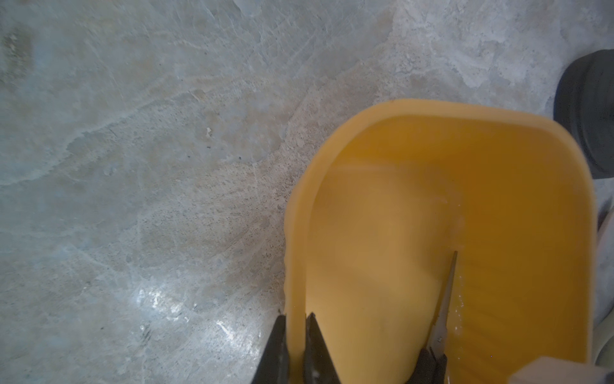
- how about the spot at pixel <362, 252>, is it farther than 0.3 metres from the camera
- No.
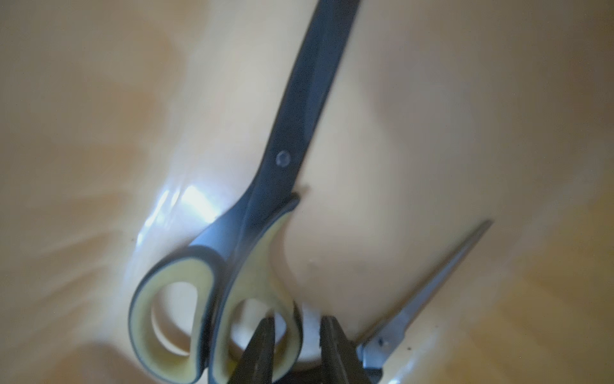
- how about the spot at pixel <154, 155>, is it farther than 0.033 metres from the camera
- Yes.
